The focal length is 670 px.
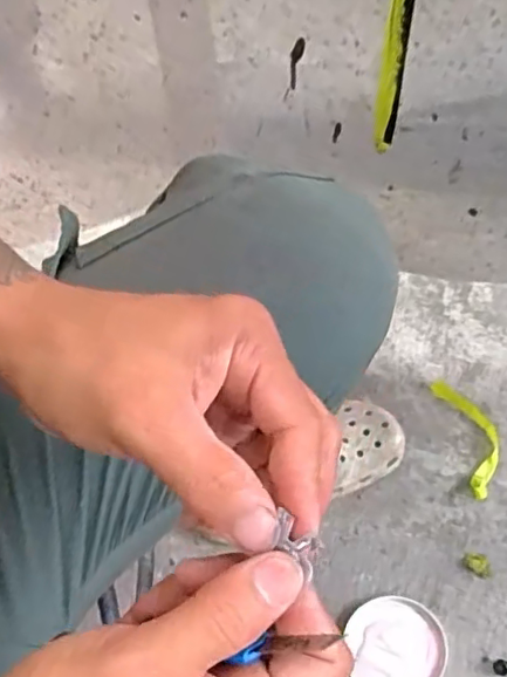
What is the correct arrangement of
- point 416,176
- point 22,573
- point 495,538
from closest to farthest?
point 22,573
point 416,176
point 495,538

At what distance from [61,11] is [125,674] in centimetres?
48.8

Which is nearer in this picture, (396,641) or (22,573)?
(22,573)

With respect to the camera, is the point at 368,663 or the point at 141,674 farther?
the point at 368,663

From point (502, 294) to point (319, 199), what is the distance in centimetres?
61.2

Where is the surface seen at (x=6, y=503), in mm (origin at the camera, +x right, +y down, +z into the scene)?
(-130, 88, 350)

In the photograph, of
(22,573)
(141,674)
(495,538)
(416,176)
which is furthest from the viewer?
(495,538)

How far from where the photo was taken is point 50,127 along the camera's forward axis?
60.5cm

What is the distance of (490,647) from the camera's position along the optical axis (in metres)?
0.65

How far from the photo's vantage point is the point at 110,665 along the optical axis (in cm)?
17.8

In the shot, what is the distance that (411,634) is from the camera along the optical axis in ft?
2.15

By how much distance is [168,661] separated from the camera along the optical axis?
0.18 meters

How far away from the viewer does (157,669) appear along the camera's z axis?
0.581 ft

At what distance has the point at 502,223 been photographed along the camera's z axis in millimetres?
622

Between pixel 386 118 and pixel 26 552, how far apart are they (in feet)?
1.39

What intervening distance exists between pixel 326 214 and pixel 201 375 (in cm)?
15.3

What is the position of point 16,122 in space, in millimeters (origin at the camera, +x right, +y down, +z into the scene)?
(-190, -168, 595)

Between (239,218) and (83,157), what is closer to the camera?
(239,218)

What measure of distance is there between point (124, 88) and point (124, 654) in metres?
0.52

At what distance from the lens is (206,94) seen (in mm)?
623

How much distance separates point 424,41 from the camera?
0.51 meters

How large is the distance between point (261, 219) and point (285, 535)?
18.1cm

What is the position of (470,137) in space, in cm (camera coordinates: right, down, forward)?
(17.0, -15.2, 56.0)
